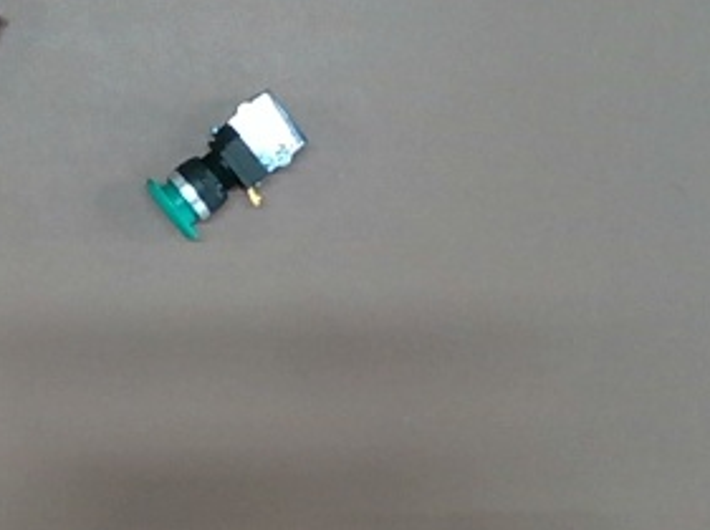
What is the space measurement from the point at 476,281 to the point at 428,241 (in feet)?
0.111

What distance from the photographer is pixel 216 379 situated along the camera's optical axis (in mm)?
519

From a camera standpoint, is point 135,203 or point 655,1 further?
point 655,1

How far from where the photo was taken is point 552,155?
0.536 metres

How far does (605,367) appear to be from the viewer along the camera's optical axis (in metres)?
0.552

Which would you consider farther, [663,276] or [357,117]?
[663,276]

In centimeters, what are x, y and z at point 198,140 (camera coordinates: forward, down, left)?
(50.6, -6.5, 8.2)

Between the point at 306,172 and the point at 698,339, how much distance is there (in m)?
0.230

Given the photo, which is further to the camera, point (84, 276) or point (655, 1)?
point (655, 1)

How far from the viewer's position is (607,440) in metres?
0.556

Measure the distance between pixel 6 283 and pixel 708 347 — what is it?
1.241ft

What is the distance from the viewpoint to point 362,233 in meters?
0.524

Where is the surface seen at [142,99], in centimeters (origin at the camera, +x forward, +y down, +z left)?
(50.0, -8.5, 10.9)

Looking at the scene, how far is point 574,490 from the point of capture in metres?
0.556

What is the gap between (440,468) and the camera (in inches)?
21.38

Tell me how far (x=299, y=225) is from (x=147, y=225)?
3.13 inches

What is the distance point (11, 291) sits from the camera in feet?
1.633

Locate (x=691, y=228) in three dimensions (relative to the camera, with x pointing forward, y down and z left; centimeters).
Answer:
(55.1, -1.8, -17.4)

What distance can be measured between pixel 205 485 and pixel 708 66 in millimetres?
342

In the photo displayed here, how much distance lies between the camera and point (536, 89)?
0.531 meters

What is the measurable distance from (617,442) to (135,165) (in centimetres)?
30.2
